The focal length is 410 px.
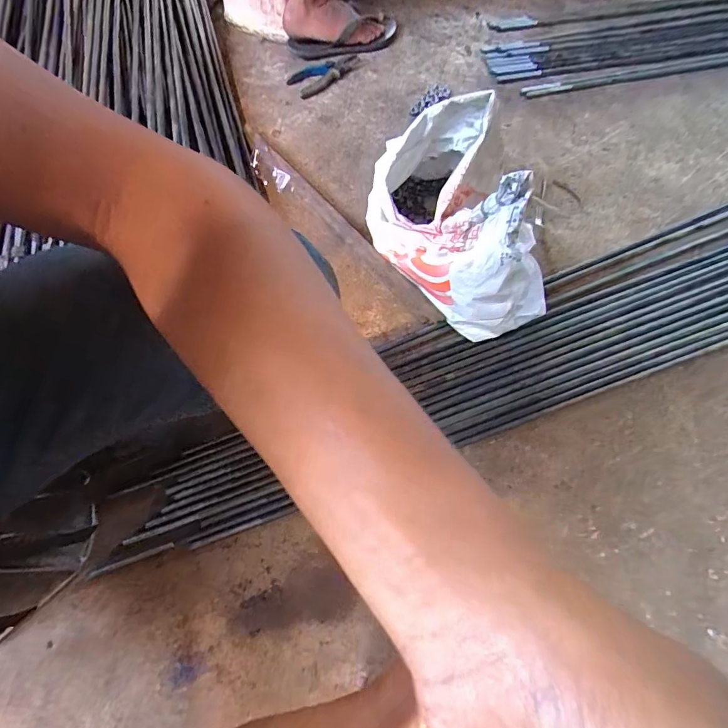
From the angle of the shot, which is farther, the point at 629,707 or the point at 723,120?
the point at 723,120

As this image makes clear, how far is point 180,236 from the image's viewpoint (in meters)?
0.185

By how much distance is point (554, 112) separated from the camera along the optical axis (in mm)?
900

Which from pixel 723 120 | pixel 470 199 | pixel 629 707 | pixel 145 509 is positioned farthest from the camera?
pixel 723 120

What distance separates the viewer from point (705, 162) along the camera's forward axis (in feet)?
2.735

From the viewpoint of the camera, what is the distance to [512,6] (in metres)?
0.992

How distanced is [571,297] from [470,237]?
0.837 feet

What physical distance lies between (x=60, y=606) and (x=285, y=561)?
0.966ft

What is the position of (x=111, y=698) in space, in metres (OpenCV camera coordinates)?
(-0.311, 0.412, 0.508)

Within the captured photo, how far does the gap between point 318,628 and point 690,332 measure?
2.444 ft

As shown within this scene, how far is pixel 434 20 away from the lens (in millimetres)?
1004

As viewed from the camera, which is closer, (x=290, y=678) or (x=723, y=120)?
(x=290, y=678)

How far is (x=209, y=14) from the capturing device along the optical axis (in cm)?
105.3

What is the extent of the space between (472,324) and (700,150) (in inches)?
26.25

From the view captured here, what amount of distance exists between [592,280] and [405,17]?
85.1 cm

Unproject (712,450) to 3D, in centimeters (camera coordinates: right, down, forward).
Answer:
(53.0, 13.2, 62.8)

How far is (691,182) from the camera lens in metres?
0.815

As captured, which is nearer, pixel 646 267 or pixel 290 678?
pixel 290 678

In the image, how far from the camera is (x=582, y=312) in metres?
0.704

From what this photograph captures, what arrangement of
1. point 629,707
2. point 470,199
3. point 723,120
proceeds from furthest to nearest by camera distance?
point 723,120 → point 470,199 → point 629,707

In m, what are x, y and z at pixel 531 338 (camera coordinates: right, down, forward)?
(0.281, -0.043, 0.691)

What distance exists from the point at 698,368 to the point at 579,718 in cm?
76.6

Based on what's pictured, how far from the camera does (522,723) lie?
100mm
